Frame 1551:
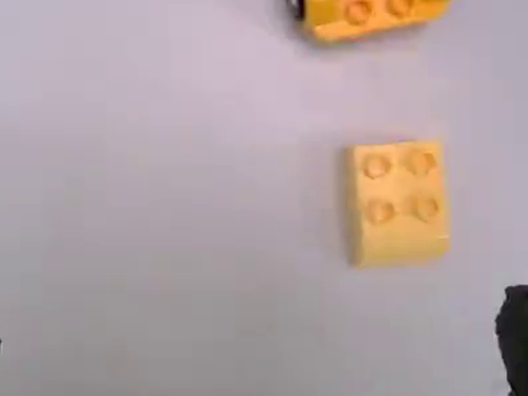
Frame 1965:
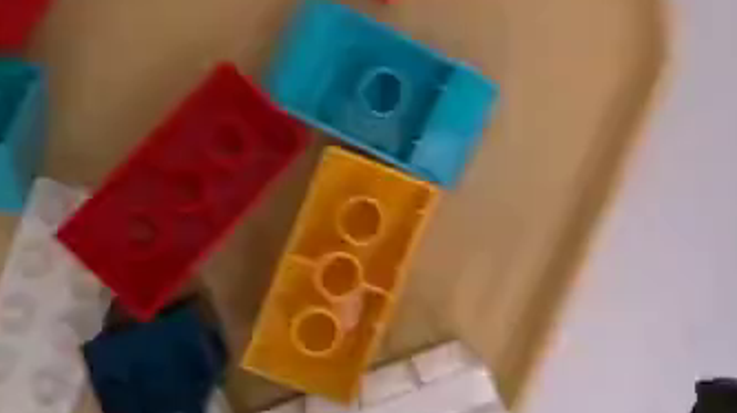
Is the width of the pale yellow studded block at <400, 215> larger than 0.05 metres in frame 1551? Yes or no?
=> no
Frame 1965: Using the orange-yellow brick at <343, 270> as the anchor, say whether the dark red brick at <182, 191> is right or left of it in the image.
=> left
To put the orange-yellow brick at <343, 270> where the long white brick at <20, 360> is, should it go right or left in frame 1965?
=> left
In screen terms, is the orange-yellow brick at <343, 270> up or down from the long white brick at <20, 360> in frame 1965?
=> up
